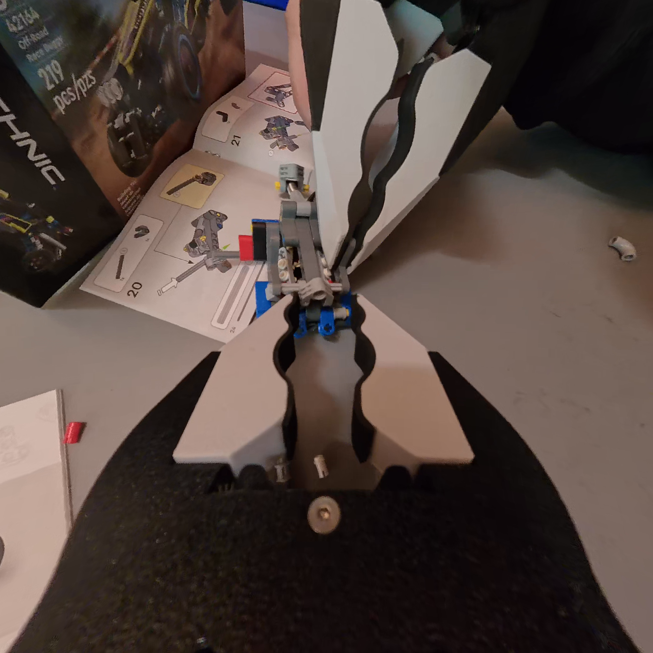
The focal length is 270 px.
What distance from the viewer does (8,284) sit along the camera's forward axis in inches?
5.06

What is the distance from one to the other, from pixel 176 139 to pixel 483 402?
24.2cm

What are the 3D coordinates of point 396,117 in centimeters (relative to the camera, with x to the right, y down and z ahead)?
(6.5, -19.5, 25.5)

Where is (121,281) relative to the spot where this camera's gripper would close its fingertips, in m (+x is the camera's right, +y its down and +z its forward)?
(-0.126, -0.013, 0.016)

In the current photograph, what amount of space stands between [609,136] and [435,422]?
0.981 feet

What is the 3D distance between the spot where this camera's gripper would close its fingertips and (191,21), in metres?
0.19

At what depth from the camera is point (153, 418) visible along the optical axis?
0.07 meters

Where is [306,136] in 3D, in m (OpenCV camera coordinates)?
(-0.016, -0.156, 0.224)

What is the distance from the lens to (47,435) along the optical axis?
135 millimetres

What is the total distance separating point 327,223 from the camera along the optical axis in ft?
0.45

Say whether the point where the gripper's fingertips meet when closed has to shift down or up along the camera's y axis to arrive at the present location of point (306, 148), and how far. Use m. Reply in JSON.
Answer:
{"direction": "up", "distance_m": 0.126}

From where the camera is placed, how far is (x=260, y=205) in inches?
7.68

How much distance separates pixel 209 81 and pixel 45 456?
0.853ft

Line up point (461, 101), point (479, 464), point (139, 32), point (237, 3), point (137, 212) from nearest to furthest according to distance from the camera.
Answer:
point (479, 464), point (461, 101), point (139, 32), point (137, 212), point (237, 3)

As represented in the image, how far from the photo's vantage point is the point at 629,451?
0.526 ft

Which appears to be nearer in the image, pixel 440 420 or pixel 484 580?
pixel 484 580

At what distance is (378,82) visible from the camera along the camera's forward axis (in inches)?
4.18

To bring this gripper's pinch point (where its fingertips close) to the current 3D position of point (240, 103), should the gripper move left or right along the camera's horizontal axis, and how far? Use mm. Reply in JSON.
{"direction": "left", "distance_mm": 71}

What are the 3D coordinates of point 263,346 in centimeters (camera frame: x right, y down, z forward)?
(-2.3, 0.7, 9.8)

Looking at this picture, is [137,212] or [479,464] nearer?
[479,464]

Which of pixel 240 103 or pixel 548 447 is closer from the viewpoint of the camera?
pixel 548 447

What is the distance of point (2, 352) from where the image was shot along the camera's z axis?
0.15 meters

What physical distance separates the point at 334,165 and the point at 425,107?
1.70 inches

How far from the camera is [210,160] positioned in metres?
0.21

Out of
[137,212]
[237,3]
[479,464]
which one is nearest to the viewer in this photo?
[479,464]

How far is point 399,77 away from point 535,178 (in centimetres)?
18.9

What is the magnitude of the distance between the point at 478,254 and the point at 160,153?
0.23 meters
